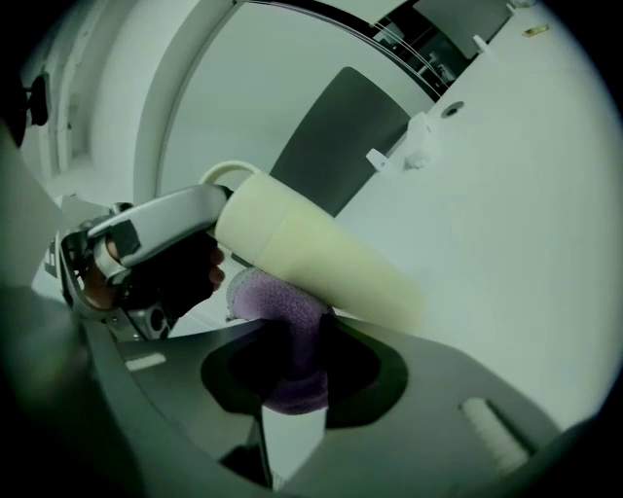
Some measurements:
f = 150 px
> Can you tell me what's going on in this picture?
A fisheye view from a gripper shows a pale cream tumbler-like item and a fuzzy purple item just beyond the jaws, with a hand and metal device on the left and a white surface on the right.
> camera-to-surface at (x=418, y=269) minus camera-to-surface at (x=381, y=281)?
In this image, the surface at (x=418, y=269) is behind the surface at (x=381, y=281) by roughly 5.8 centimeters.
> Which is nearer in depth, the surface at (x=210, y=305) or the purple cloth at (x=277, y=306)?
Looking at the surface at (x=210, y=305) and the purple cloth at (x=277, y=306), the camera sits closer to the purple cloth at (x=277, y=306).
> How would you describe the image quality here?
Slightly blurry, with a greenish tint and dark corners.
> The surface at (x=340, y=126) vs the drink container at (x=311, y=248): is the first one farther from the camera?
yes
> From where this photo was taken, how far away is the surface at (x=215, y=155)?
The camera sees the surface at (x=215, y=155) at a depth of 55.9 centimeters.
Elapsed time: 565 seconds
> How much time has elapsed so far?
565 seconds
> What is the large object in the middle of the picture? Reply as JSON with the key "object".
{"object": "pale cream tumbler-like container with a loop handle"}
